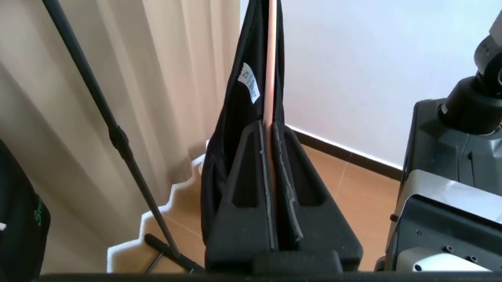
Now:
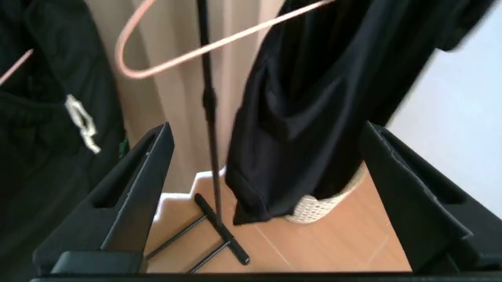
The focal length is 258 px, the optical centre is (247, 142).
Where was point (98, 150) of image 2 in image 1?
[4, 225]
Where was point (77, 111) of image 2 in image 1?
out of view
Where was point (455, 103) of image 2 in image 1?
[341, 78]
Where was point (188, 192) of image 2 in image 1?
[137, 237]
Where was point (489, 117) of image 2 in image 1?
[367, 82]
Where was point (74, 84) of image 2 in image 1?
out of view
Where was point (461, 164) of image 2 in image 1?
[363, 125]
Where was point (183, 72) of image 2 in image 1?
[87, 119]
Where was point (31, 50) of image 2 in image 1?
out of view
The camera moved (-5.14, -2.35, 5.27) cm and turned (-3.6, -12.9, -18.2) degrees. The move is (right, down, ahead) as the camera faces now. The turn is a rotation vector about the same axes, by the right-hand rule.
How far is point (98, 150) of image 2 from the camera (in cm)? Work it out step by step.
In image 1: (4, 225)
Lens distortion: small
Without the rotation = (4, 225) rotated by (3.6, 12.9, 18.2) degrees = (88, 138)
Parallax in y = 138 - 150 = -12 px
Pixels from centre = 138 - 142 = -4 px
Depth = (focal length * move down - pixels from centre * move ahead) / parallax = (258 * (-2.35) - (-4) * 5.27) / (-12) = (-606.3 - (-21.08)) / (-12) = -585.22 / (-12) = 48.8 cm
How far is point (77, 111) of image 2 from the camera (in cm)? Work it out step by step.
In image 1: out of view, so can't triangulate
Estimated depth: about 40.3 cm
